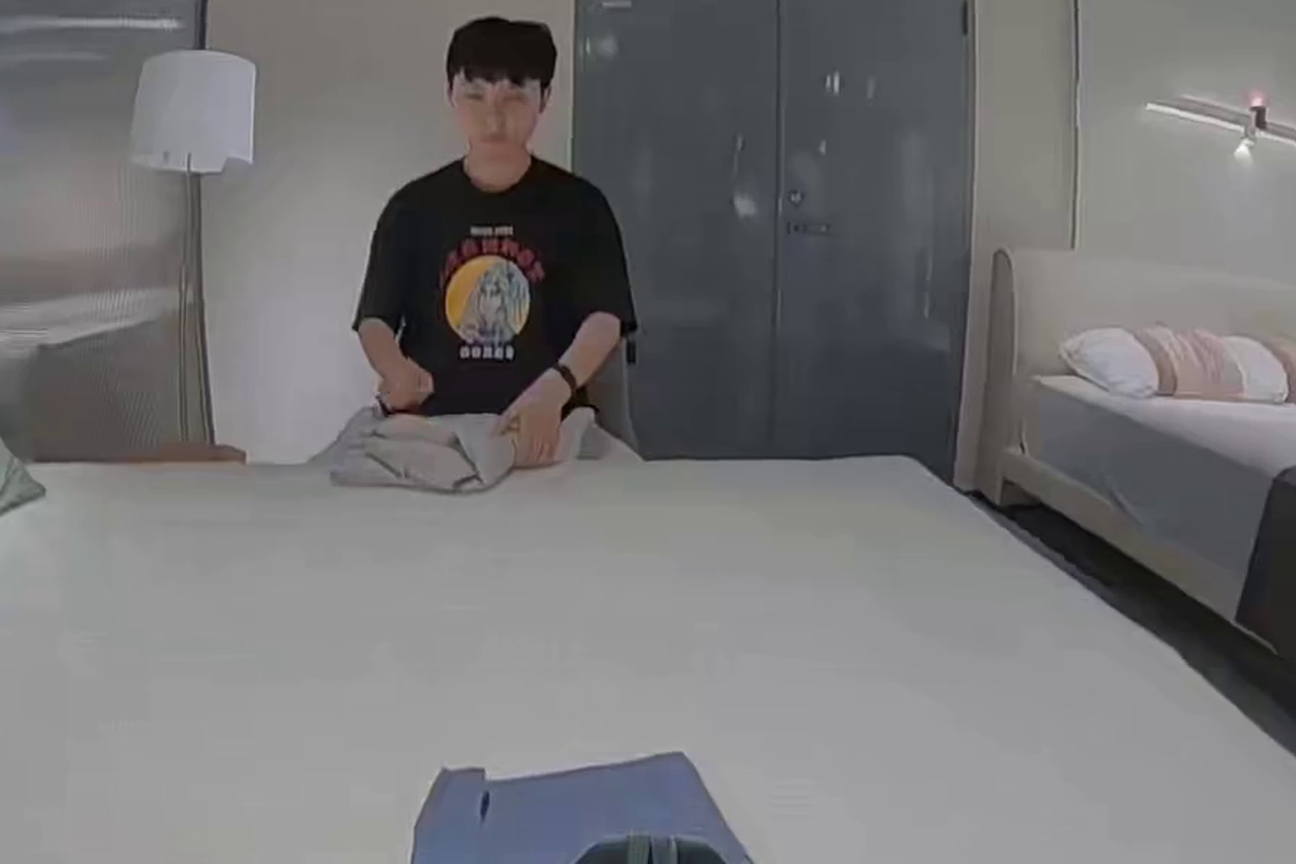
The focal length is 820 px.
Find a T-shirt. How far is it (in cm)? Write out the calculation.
Position in the image: (486, 288)
Endpoints: (396, 333), (606, 205)
Span in pixels = sqrt((606 - 396)^2 + (333 - 205)^2) = 246 px
Real span ≈ 46.2 cm
Depth = focal length * real span / span in pixels = 820 * 46.2 / 246 = 154.0 cm
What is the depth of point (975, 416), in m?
2.992
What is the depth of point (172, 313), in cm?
239.0
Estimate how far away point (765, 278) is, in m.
2.807
